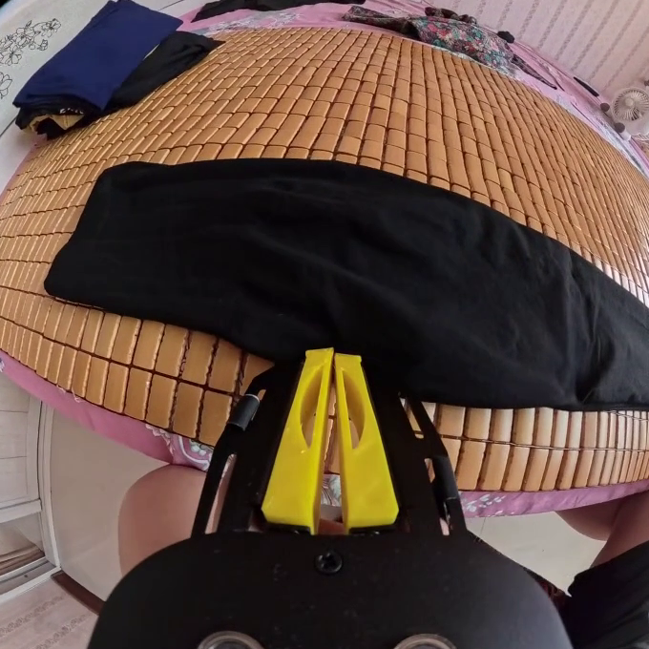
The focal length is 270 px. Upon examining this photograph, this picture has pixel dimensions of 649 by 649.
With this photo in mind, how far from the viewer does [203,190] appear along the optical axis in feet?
0.72

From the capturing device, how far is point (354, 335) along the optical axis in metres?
0.18

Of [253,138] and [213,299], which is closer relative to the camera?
[213,299]

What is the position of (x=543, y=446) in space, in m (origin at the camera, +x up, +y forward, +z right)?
(-0.100, 0.165, 0.187)

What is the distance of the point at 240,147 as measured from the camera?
0.805ft

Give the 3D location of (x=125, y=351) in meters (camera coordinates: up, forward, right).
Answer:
(-0.018, 0.185, -0.163)

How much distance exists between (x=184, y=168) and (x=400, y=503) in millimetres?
311

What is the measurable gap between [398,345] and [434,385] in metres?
0.04

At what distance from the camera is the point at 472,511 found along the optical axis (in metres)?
0.18

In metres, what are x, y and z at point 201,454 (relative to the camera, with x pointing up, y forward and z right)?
(-0.097, 0.179, -0.096)

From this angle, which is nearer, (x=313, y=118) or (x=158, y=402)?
(x=158, y=402)

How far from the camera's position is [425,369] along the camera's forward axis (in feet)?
0.57

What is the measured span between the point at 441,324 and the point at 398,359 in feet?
0.13

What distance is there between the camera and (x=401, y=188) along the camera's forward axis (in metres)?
0.22

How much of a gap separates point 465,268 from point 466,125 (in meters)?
0.26

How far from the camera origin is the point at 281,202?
20.5 centimetres

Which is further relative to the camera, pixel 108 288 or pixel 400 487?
pixel 108 288

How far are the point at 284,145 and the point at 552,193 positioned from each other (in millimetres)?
348

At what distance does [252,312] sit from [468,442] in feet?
0.60

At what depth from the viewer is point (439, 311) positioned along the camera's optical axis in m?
0.18

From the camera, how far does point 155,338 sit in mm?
189

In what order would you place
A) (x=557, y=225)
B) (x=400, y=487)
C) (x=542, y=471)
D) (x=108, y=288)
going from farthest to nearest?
(x=557, y=225) → (x=108, y=288) → (x=542, y=471) → (x=400, y=487)

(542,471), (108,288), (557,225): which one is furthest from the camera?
(557,225)
